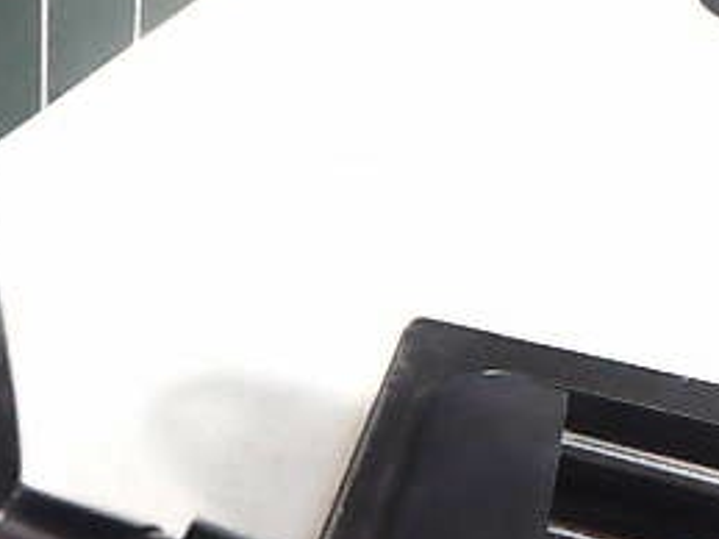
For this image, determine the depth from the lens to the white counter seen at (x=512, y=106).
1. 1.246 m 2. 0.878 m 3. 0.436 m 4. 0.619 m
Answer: 4
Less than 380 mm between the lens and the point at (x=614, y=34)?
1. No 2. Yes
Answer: 1
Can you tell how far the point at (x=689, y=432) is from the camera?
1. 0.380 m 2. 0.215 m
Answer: 1
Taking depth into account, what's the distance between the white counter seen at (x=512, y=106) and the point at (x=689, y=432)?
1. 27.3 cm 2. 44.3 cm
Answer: 1
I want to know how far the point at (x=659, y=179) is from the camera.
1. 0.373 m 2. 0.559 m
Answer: 2
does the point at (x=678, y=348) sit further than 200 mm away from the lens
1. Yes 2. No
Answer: 1
